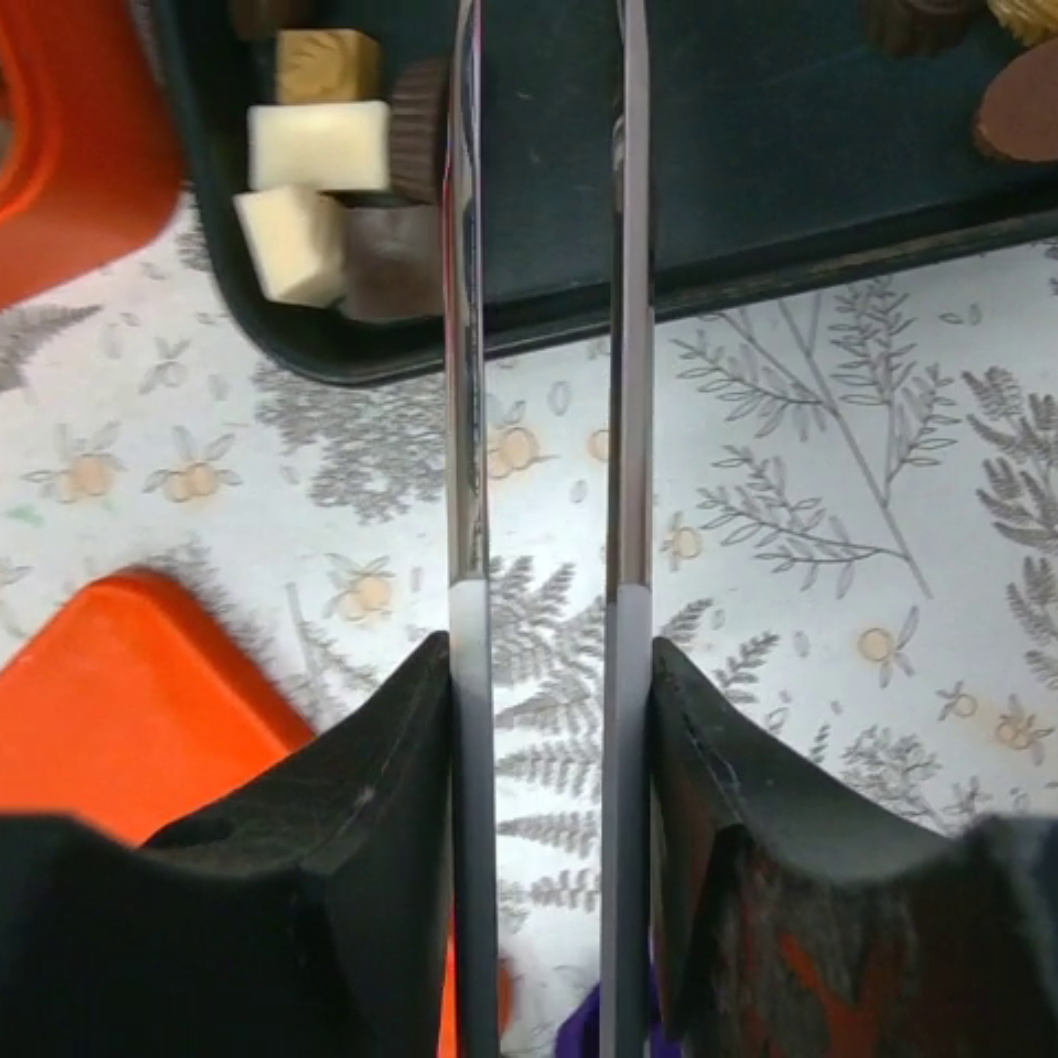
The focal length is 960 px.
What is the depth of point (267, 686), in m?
0.28
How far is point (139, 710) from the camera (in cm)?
28.5
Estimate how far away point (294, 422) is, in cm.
27.0
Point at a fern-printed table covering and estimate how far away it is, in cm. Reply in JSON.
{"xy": [909, 479], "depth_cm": 24.2}
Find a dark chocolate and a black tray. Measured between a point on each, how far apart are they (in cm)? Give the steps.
Dark chocolate: at (395, 265), depth ≈ 23.9 cm
Black tray: at (825, 181), depth ≈ 23.4 cm
Difference in the image plane ≈ 10.8 cm
Depth difference = 23.9 - 23.4 = 0.5 cm
Distance = √(difference in the image plane² + depth difference²) = √(10.8² + 0.5²) = 10.8 cm
